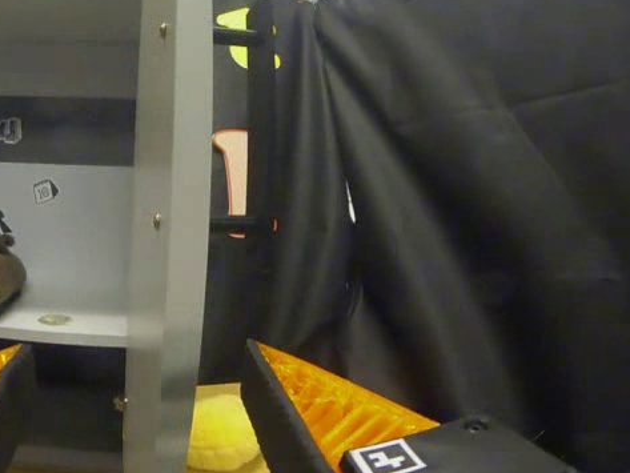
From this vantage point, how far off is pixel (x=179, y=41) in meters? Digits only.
0.139
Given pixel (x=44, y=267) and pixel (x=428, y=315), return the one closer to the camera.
pixel (x=44, y=267)
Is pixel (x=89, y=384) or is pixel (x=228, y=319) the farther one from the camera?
pixel (x=228, y=319)
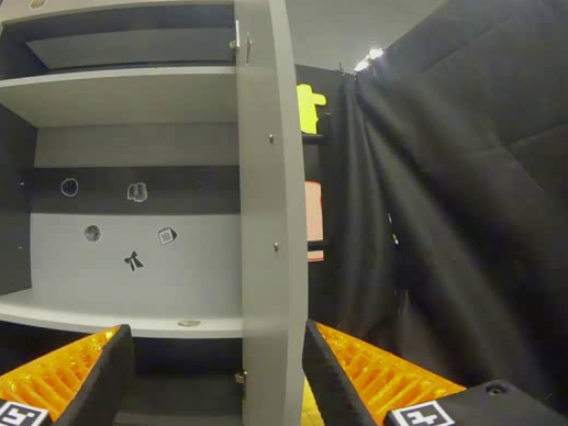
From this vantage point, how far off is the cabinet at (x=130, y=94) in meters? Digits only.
0.575
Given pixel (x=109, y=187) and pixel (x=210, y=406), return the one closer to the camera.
pixel (x=210, y=406)
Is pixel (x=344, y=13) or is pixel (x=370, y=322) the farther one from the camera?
pixel (x=344, y=13)
